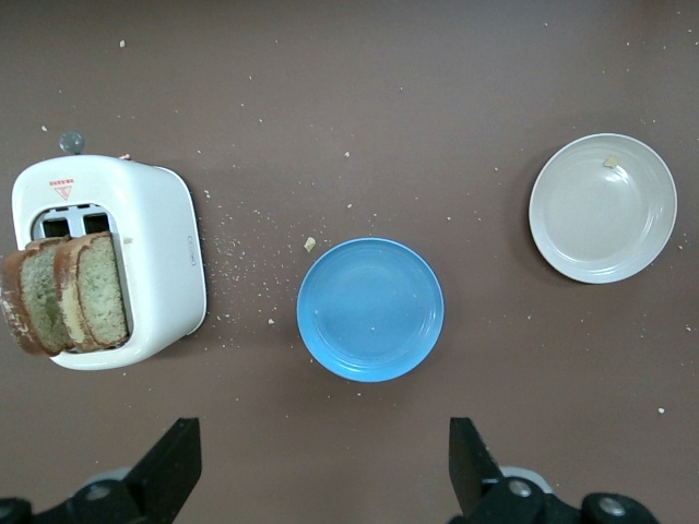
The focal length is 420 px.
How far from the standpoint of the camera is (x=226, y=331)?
1.960 ft

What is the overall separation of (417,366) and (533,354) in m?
0.167

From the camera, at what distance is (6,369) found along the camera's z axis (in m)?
0.601

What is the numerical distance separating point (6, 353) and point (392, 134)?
2.056 ft

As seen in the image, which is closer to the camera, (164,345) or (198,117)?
(164,345)

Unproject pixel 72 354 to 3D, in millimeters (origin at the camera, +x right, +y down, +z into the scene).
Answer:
(-289, 90, 431)

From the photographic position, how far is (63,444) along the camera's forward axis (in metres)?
0.614

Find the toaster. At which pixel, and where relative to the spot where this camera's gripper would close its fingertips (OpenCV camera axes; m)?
(153, 258), offset (-0.199, -0.071, 0.278)

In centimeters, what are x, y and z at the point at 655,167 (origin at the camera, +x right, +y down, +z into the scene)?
(40.2, -13.2, 55.7)

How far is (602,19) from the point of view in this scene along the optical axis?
1.825 ft

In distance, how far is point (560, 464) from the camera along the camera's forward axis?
62.0 centimetres

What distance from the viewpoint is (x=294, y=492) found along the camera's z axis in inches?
24.55

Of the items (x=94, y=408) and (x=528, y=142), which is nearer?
(x=528, y=142)

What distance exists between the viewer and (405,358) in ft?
1.918

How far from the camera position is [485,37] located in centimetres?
55.8

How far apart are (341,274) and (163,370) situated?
0.292 m

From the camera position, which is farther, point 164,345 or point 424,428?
point 424,428

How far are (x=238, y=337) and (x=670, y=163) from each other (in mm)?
644
